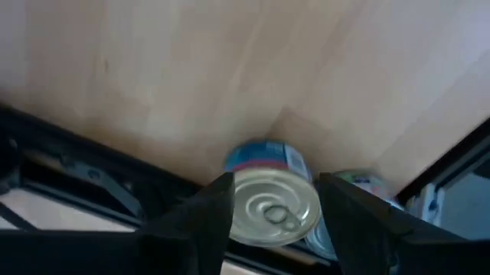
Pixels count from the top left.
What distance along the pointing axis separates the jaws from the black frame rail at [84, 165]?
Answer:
10.0 centimetres more.
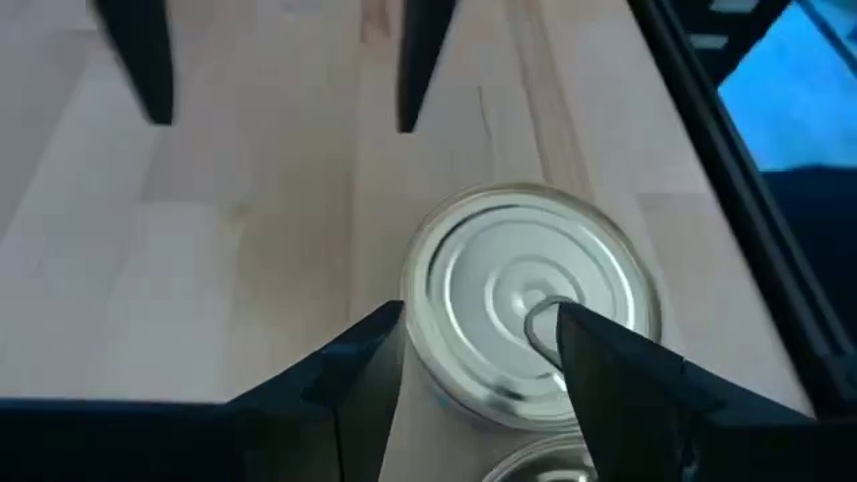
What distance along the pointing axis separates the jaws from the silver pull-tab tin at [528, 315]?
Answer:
2.5 centimetres more.
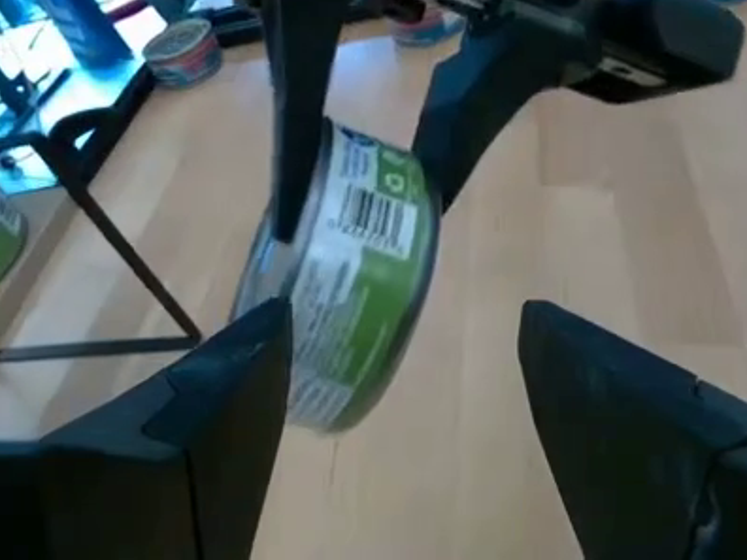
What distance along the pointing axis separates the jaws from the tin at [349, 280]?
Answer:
3.9 centimetres more.
